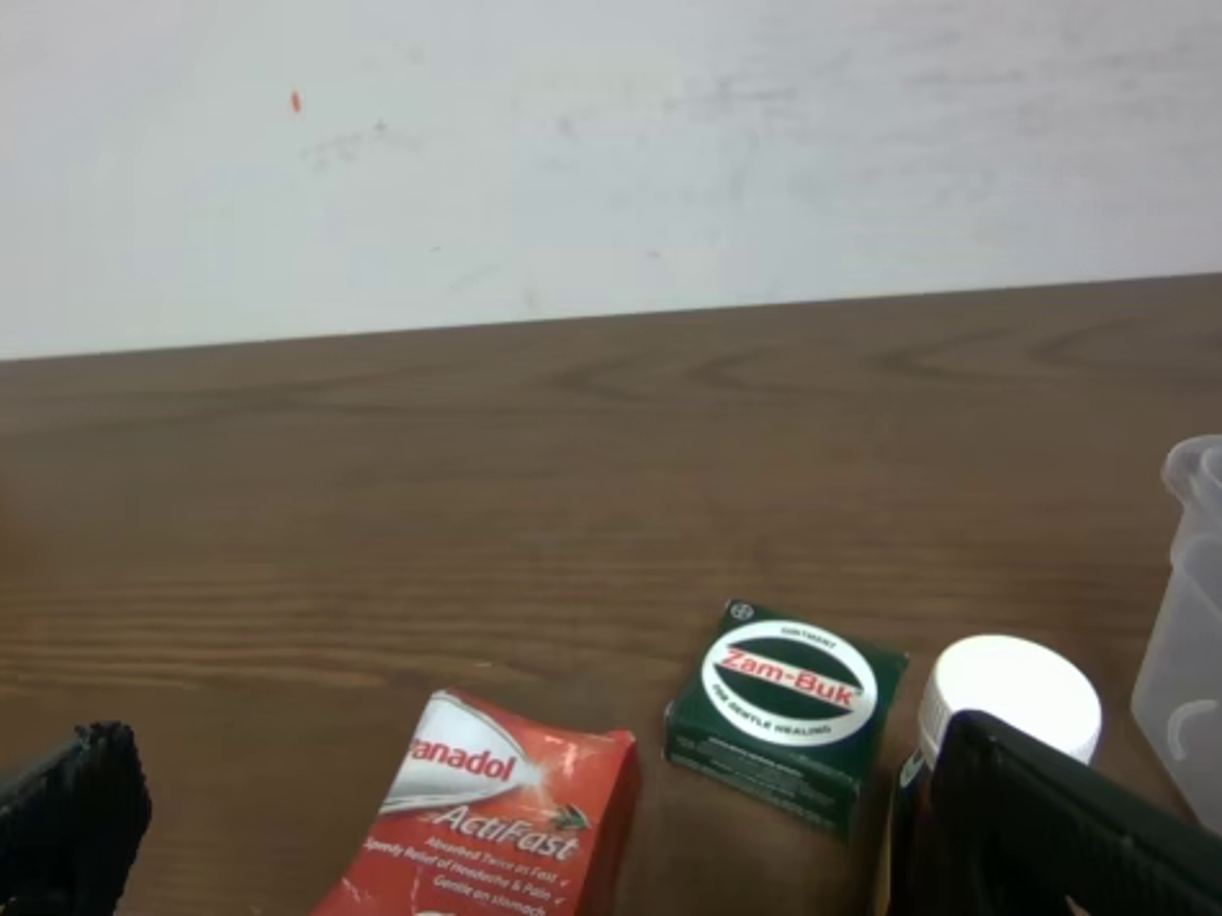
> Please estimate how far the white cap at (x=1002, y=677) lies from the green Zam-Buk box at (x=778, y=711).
11.3 cm
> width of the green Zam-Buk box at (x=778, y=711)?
6.0 cm
